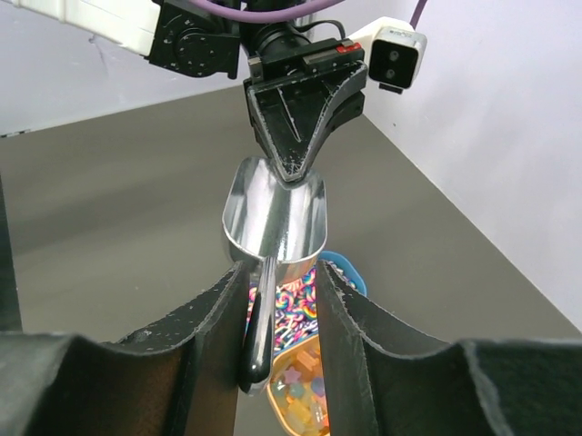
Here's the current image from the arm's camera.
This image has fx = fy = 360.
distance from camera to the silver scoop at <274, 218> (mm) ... 220
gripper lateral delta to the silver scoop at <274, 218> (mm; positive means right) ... -6
